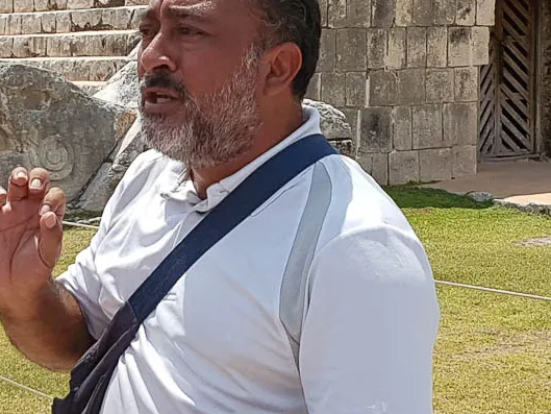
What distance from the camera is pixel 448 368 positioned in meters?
5.19

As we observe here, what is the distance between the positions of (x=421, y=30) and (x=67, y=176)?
3.40m

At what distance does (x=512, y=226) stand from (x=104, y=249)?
678cm

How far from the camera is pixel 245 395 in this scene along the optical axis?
175cm

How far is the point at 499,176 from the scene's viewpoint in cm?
1086

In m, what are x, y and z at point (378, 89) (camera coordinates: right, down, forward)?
(0.82, -0.94, 10.13)

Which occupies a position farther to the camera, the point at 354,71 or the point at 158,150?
the point at 354,71

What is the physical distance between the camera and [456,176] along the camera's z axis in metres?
10.8

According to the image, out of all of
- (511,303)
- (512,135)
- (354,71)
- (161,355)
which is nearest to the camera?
(161,355)

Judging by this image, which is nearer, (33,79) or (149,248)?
(149,248)

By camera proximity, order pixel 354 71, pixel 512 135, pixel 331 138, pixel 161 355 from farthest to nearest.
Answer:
pixel 512 135, pixel 354 71, pixel 331 138, pixel 161 355

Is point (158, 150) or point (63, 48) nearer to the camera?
point (158, 150)

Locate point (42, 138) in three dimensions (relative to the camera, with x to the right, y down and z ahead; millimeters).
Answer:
(-1534, -452, 8330)

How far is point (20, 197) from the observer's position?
201 centimetres

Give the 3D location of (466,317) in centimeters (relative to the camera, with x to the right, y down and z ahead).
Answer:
(90, 52, 611)

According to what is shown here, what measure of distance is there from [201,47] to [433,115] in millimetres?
8817

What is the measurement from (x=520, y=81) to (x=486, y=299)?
599cm

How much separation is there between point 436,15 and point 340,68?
1107 millimetres

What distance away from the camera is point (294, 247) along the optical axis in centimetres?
170

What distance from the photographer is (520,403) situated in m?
4.69

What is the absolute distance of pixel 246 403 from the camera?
175 centimetres

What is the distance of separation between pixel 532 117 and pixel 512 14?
3.28ft

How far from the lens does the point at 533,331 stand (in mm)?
5865
